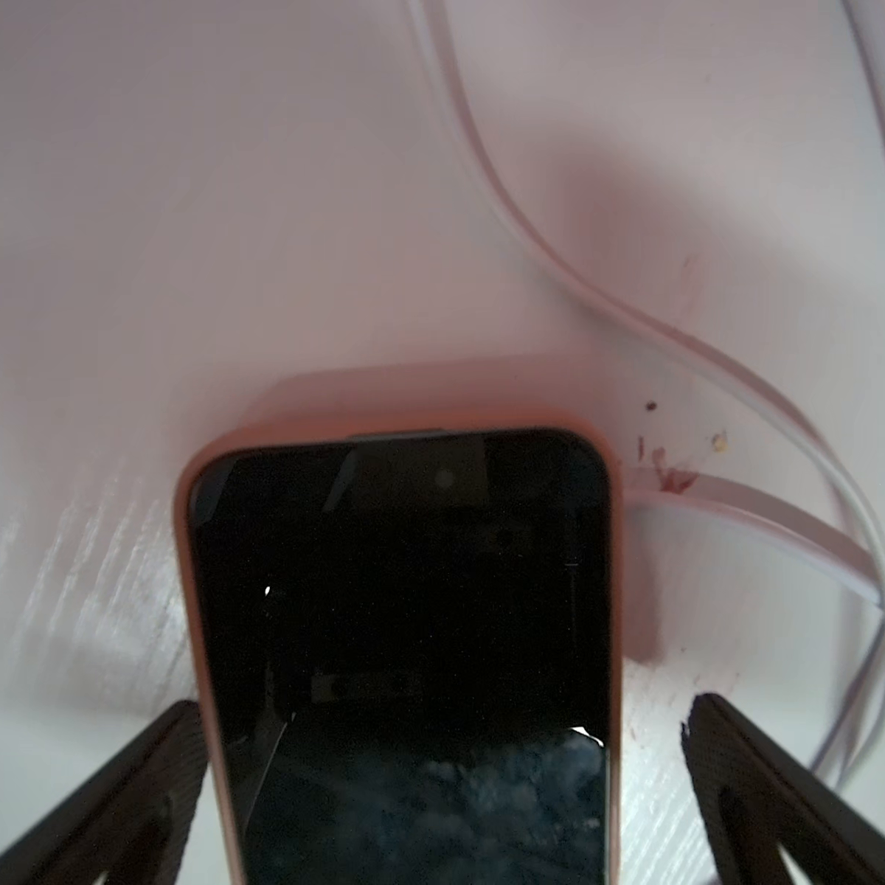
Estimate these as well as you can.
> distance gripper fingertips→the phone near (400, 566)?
32 mm
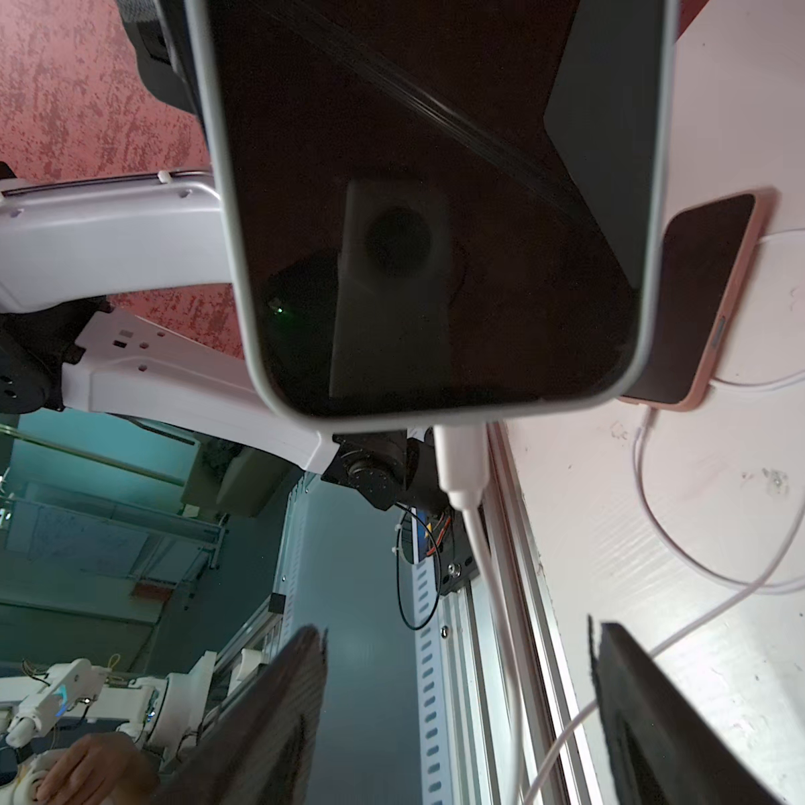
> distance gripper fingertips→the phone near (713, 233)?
329 mm
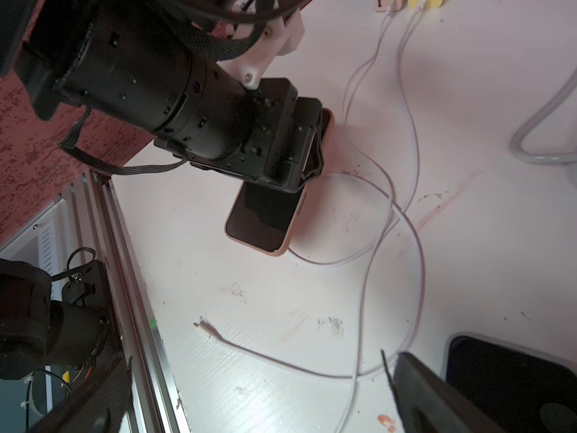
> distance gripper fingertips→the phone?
179 mm
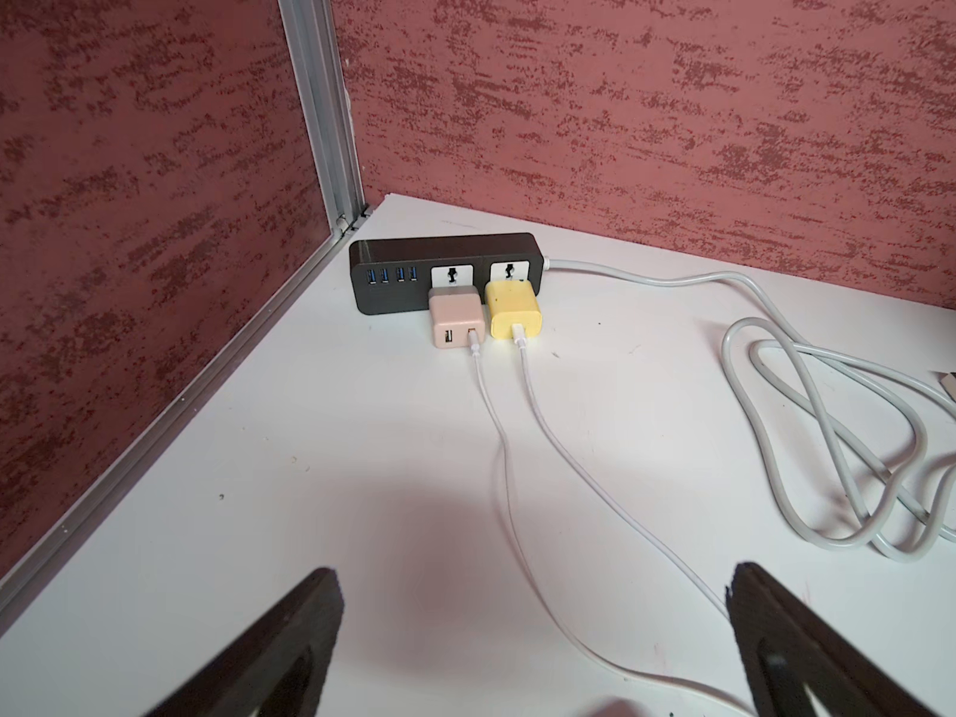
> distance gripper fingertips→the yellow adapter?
250 mm
